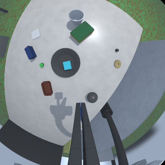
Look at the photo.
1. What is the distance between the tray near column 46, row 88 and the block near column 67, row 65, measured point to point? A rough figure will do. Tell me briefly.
Approximately 208 mm.
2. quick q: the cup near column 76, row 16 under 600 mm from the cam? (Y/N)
Y
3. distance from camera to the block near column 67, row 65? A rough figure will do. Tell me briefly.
Roughly 373 mm from the viewpoint.
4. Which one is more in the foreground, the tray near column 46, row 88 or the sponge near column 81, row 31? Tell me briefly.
The sponge is nearer.
